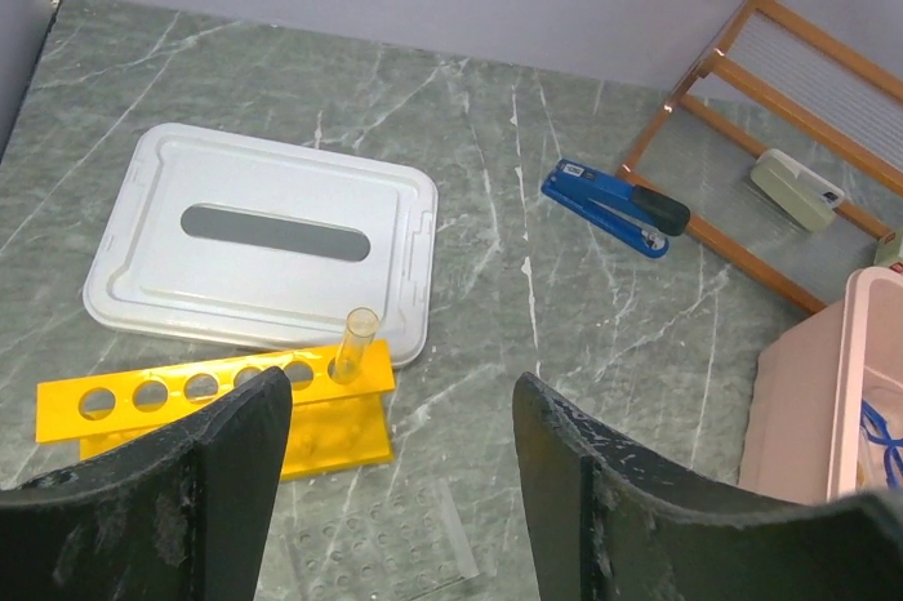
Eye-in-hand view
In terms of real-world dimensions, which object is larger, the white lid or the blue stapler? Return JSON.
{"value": "white lid"}

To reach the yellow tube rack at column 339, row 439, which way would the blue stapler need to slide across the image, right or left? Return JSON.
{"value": "left"}

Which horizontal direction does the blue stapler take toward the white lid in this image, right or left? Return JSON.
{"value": "left"}

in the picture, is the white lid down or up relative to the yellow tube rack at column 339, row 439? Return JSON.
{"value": "up"}

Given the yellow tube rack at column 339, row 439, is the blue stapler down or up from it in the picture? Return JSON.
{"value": "up"}

